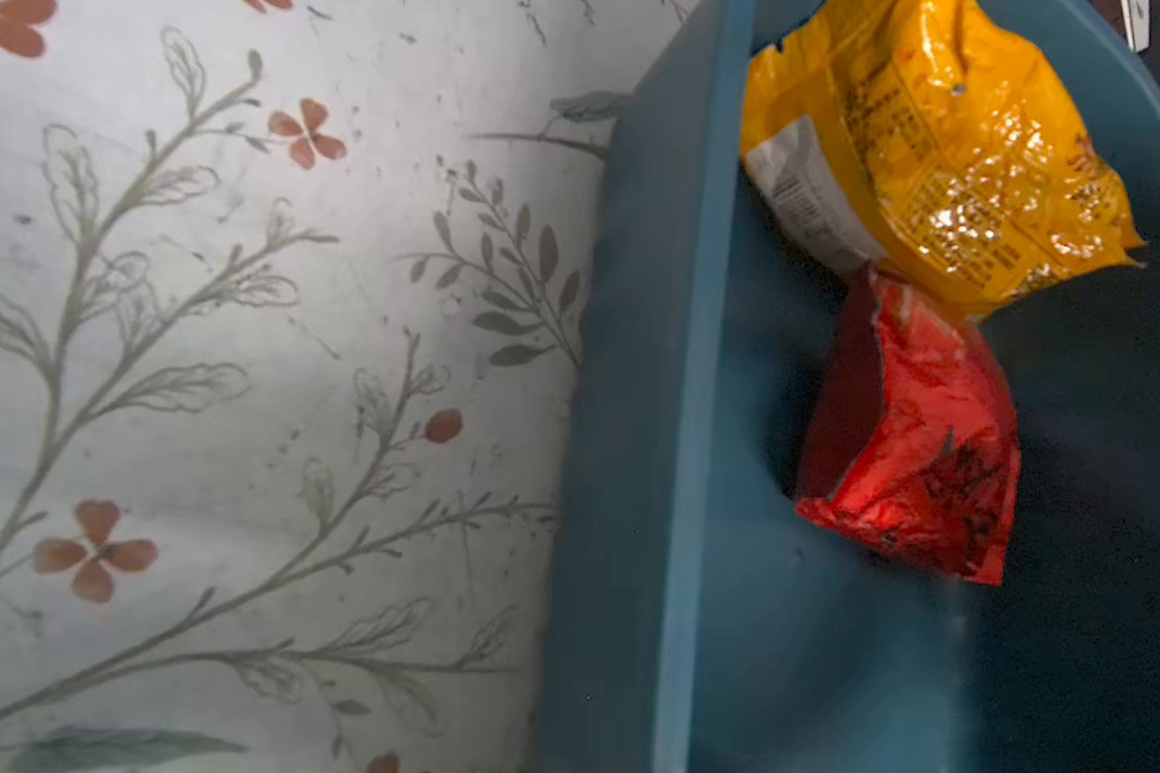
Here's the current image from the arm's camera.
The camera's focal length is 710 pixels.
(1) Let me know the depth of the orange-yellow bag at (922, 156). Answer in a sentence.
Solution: The distance between the lens and the orange-yellow bag at (922, 156) is 15.3 centimeters.
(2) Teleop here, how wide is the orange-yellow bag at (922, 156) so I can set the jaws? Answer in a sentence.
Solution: A grasp on the orange-yellow bag at (922, 156) requires a jaw opening of about 8.2 centimeters.
